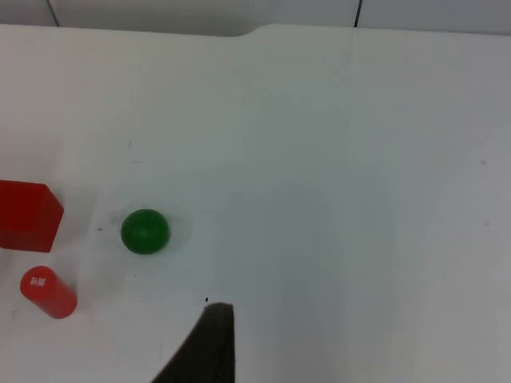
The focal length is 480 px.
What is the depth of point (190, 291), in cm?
45.5
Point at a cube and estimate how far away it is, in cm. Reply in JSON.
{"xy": [28, 216], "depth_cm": 43.7}
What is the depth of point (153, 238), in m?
0.449
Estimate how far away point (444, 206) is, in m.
0.504
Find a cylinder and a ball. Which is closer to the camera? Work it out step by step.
Cylinder: pixel (48, 293), depth ≈ 39.3 cm
Ball: pixel (144, 231), depth ≈ 44.6 cm
Compare the depths: 39.3 < 44.6
Closer to the camera: cylinder
